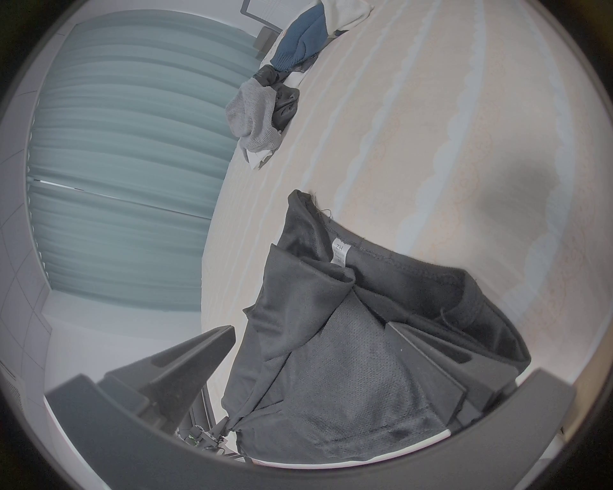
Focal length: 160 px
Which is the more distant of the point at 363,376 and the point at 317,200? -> the point at 317,200
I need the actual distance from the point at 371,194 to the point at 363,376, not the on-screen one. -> 13.7 centimeters
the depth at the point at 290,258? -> 15.1 centimeters
